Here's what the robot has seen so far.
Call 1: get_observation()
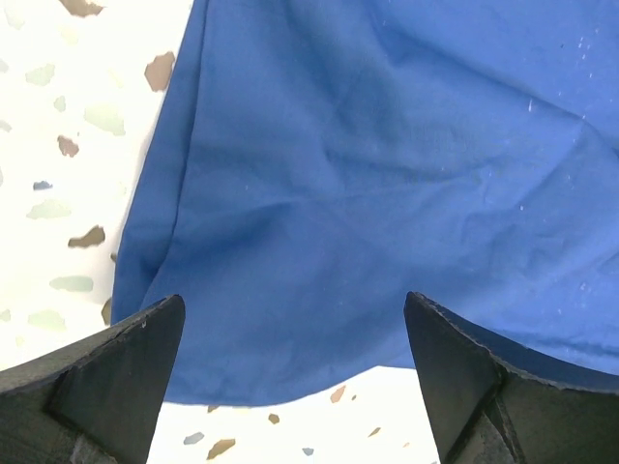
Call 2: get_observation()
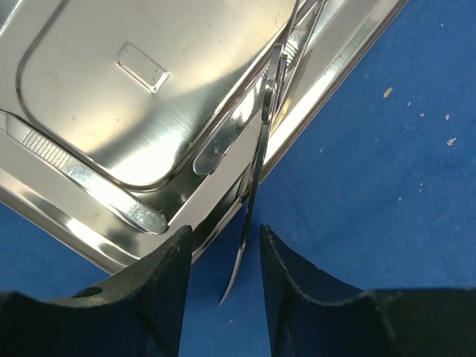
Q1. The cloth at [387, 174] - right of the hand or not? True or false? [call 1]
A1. true

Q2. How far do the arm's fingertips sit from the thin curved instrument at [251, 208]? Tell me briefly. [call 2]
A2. Around 0.7 inches, I'd say.

